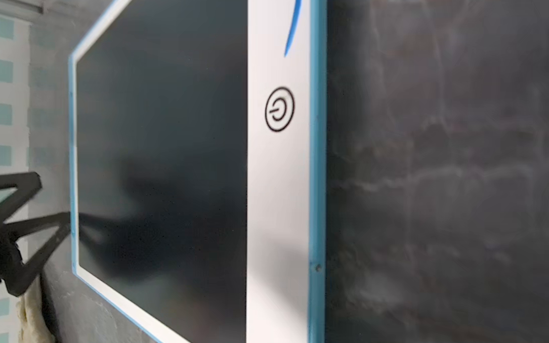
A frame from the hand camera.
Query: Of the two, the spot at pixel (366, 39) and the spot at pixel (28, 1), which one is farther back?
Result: The spot at pixel (28, 1)
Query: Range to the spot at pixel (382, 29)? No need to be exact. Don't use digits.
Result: Ten centimetres
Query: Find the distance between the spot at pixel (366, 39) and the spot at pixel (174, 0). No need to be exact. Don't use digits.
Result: Ten centimetres
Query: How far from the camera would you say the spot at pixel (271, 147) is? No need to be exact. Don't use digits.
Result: Eleven centimetres
